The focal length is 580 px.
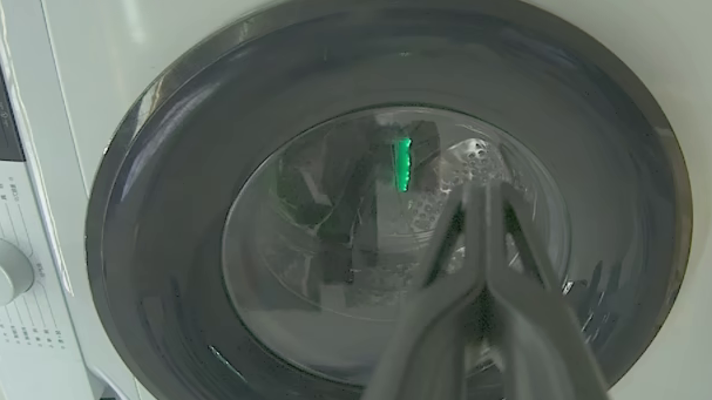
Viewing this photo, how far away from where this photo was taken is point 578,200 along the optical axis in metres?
0.44

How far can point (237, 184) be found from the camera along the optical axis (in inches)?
18.10

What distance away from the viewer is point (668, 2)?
396 millimetres

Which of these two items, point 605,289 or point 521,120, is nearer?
point 521,120

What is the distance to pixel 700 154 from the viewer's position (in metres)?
0.45

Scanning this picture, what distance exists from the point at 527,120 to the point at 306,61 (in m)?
0.16

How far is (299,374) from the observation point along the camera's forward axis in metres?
0.57

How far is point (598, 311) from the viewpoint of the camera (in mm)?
493

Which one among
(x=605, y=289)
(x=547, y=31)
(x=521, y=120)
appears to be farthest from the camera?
(x=605, y=289)

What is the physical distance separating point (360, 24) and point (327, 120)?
0.09 metres

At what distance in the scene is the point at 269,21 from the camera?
36.9 cm

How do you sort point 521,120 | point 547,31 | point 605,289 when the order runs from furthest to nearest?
1. point 605,289
2. point 521,120
3. point 547,31

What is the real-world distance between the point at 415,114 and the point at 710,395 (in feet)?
1.48

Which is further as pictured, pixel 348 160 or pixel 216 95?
pixel 348 160

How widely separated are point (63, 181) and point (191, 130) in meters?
0.12

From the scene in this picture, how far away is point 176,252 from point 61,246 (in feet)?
0.32

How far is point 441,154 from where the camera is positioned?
1.676 ft

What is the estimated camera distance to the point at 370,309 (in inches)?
23.03

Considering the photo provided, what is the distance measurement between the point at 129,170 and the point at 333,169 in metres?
0.16

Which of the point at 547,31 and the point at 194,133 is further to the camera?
the point at 194,133

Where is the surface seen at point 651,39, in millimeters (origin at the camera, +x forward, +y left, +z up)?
(409, -225, 125)

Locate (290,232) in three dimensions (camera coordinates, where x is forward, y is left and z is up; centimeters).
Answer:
(53.2, 5.7, -2.8)

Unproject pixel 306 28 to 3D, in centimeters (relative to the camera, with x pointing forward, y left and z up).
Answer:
(36.9, 3.0, 10.8)
